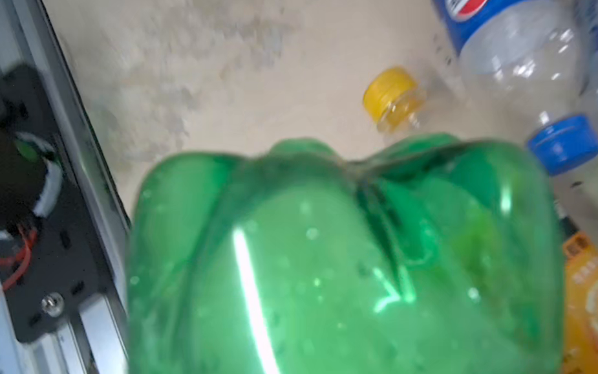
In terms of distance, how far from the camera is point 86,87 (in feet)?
1.19

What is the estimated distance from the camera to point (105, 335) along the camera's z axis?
0.30 meters

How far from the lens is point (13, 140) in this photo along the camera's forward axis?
31.6 cm

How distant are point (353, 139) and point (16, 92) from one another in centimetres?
27.2

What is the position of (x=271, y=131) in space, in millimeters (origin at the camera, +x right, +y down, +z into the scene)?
(-16, -34, 295)

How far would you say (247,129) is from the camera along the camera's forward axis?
30.2 centimetres

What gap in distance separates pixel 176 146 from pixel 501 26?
22.2cm

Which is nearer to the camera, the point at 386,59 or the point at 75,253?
the point at 386,59

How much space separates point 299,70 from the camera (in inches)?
11.79

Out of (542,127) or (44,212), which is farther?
(44,212)

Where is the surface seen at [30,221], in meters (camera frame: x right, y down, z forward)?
(-0.180, 0.022, 0.328)

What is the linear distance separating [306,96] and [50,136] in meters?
0.20

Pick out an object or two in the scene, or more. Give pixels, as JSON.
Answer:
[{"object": "green bottle", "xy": [337, 325]}]

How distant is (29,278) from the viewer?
1.056 ft

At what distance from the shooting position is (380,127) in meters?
0.24

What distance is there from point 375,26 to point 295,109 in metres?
0.07

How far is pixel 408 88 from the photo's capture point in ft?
0.73
